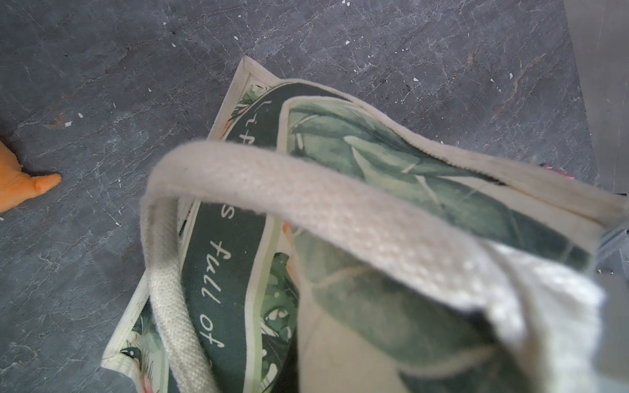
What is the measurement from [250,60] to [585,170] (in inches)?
26.69

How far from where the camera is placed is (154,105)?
26.5cm

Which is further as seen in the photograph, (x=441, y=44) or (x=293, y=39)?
(x=441, y=44)

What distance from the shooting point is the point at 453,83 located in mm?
368

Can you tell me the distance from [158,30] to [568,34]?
72.0cm

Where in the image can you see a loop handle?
[310,198]

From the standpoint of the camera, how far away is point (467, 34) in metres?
0.371

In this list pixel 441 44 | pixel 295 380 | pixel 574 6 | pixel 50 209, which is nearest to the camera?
pixel 295 380

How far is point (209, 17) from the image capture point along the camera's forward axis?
27.4 cm

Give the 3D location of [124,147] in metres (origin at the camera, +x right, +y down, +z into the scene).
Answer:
(-0.217, -0.052, 0.260)

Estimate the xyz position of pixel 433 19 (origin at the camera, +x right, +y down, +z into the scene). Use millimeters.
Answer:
(191, -267, 352)

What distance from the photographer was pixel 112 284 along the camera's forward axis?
26.6 cm

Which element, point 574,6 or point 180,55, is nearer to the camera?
point 180,55

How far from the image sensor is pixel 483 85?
15.11 inches

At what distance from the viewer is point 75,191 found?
0.252m

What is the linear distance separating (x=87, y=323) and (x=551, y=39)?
83.9 cm

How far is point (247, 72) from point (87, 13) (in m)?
0.173

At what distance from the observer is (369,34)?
0.327m
